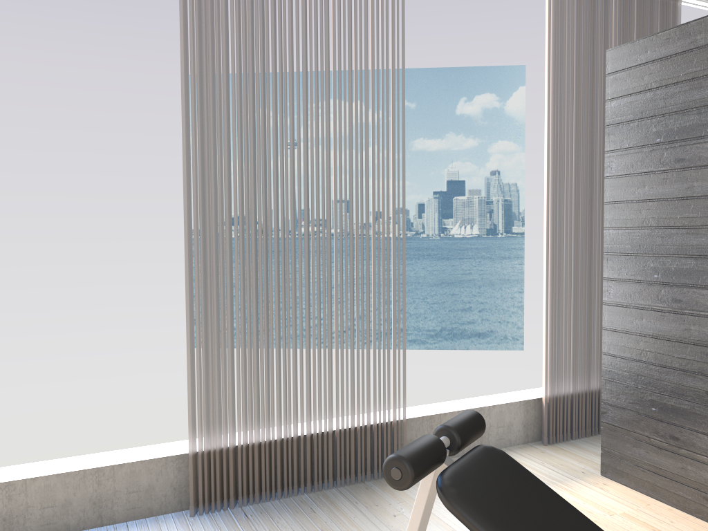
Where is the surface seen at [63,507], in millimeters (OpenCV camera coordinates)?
(-1209, 1010, 2555)

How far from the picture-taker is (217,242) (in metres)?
2.74

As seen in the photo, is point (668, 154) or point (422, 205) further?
point (422, 205)

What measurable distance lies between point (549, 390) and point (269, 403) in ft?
5.61

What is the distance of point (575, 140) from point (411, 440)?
1.96 meters

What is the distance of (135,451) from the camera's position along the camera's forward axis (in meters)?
2.80

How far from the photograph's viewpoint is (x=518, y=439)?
359cm

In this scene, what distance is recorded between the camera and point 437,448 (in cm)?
146

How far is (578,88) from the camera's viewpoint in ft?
11.7

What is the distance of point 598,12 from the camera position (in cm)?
361

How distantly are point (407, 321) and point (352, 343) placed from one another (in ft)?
97.4

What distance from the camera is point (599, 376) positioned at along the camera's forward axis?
3.75 meters

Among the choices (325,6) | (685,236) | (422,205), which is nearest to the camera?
(685,236)

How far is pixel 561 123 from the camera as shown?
139 inches

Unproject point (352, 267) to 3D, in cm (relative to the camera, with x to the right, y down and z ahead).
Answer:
(-1, 1, 300)

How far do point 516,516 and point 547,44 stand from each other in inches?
113

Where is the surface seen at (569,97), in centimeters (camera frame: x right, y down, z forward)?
(124, -97, 354)

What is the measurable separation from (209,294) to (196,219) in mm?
334

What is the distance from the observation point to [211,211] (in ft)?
8.82

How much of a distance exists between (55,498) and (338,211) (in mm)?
30133

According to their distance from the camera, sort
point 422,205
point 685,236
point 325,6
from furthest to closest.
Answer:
point 422,205 → point 325,6 → point 685,236

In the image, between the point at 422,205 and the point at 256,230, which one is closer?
the point at 256,230
